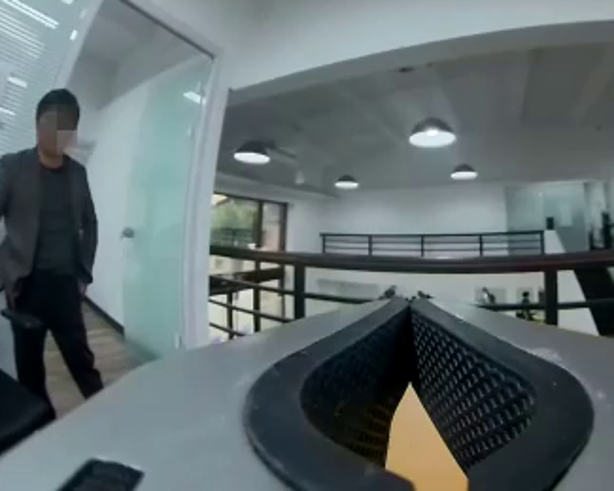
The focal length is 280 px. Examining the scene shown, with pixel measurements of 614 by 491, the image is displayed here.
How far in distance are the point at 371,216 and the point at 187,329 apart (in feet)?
17.92

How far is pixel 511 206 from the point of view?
5268 mm

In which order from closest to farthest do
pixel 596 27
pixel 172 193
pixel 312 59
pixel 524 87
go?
pixel 596 27 < pixel 312 59 < pixel 172 193 < pixel 524 87

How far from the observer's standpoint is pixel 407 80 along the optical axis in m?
3.44

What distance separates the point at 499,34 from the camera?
3.011 feet

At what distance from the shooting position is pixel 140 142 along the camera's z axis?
1.72m

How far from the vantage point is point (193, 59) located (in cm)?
177.3

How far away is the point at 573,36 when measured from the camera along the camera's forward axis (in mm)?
739

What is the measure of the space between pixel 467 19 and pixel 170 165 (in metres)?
2.03

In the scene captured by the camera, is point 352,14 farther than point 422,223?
No

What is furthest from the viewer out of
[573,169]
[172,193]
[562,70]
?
[573,169]

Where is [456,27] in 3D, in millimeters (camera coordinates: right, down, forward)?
(705, -1095, 1023)

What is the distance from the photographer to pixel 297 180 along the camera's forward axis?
4971 mm

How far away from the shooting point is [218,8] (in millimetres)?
1672

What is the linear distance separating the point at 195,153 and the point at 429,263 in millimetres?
1584

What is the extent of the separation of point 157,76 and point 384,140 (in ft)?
16.17

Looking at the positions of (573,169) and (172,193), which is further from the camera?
(573,169)

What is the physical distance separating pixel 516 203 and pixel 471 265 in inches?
222.22

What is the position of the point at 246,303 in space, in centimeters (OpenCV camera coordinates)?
(-133.4, 127.2, 673.3)

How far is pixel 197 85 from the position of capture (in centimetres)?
186.9

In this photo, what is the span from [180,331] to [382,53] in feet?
6.88

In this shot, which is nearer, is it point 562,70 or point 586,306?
point 586,306

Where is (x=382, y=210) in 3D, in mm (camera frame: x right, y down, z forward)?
(1750, -786, 6617)
